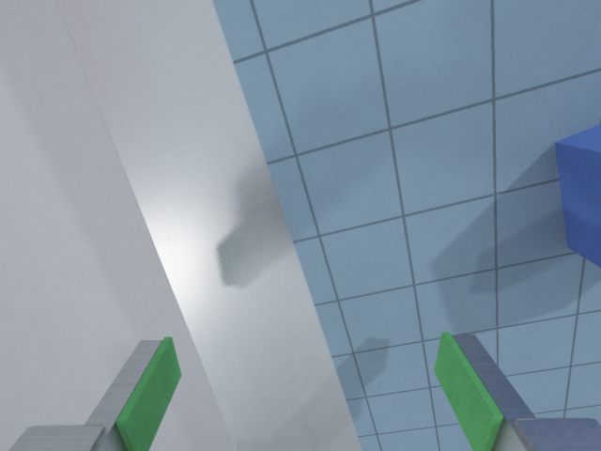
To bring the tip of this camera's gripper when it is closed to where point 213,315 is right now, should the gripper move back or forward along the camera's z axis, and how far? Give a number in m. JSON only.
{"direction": "forward", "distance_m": 0.024}

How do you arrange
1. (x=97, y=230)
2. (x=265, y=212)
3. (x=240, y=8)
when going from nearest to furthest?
(x=240, y=8)
(x=265, y=212)
(x=97, y=230)

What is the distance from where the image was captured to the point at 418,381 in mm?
126

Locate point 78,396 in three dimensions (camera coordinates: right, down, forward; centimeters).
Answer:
(-83.2, 64.2, 110.5)

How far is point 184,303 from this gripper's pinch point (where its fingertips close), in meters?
0.05

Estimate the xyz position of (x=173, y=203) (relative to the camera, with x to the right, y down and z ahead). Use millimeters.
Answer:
(-41, -7, 96)

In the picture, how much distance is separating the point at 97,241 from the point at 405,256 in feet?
3.07

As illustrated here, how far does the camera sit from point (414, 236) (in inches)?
3.83

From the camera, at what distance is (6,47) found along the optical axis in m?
0.62

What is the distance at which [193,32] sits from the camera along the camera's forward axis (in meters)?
0.08

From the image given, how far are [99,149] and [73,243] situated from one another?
11.77 inches

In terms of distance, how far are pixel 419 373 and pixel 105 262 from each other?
945 mm

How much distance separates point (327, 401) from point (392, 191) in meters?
0.10

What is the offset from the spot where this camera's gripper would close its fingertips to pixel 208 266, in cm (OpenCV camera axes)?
(-3.5, -2.5, 1.4)

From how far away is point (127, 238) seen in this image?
809 millimetres

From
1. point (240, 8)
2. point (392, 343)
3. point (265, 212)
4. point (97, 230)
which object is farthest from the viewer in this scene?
point (97, 230)

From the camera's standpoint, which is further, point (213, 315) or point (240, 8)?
point (213, 315)

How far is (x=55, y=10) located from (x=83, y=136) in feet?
0.81

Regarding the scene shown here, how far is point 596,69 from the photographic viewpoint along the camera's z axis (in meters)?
0.08

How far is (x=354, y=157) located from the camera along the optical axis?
3.43 inches

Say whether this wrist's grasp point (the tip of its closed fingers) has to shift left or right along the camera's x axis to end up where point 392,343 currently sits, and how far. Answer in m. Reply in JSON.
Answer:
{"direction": "right", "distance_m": 0.035}

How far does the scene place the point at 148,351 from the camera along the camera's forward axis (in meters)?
0.08

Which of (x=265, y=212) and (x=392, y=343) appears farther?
(x=392, y=343)

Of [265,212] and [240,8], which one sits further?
[265,212]

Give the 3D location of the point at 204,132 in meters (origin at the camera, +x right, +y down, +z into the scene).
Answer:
(-0.028, -0.027, 0.086)

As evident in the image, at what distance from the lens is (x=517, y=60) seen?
0.07 meters

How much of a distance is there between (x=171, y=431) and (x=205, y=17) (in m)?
1.49
